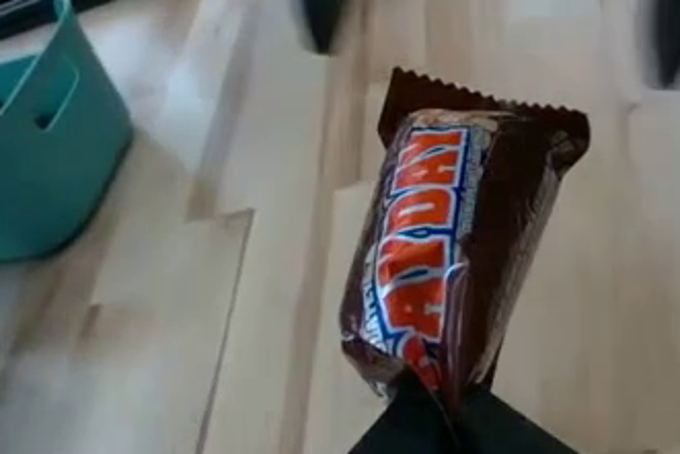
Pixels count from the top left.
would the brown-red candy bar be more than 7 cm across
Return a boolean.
False
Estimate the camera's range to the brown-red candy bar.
I'd say 10.8 cm.
